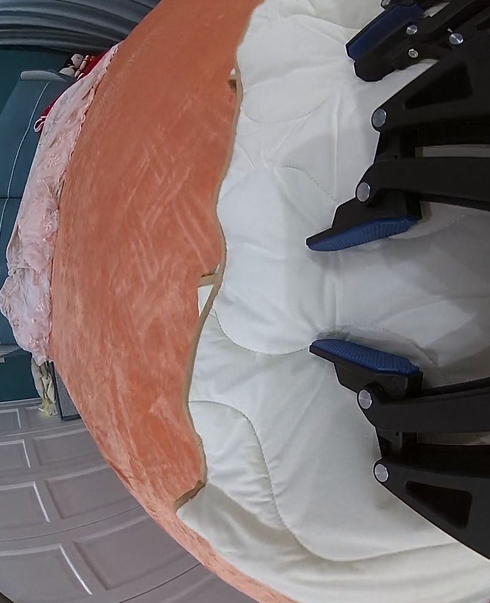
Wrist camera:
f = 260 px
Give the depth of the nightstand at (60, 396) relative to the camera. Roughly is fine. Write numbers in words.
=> One thousand two hundred eighty-nine millimetres
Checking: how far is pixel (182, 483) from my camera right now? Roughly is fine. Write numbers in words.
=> Two hundred fifty-four millimetres
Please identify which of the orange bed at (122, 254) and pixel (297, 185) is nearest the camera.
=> Pixel (297, 185)
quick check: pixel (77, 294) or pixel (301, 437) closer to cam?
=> Pixel (301, 437)
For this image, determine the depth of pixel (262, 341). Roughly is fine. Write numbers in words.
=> One hundred thirty-three millimetres
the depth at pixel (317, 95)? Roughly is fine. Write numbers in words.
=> One hundred four millimetres
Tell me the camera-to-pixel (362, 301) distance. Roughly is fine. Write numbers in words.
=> One hundred four millimetres
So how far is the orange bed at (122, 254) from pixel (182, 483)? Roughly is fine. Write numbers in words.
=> Three hundred nineteen millimetres
